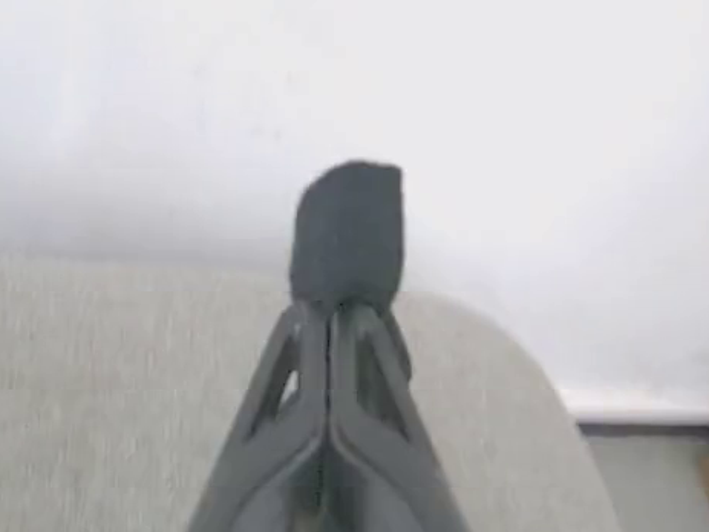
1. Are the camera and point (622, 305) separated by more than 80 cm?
nope
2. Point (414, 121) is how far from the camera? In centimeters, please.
roughly 41.3 cm
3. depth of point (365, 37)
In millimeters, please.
roughly 367 mm
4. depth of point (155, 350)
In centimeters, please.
roughly 30.3 cm
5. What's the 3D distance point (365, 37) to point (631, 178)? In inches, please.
roughly 8.4 in
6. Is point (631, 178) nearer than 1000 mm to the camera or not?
yep
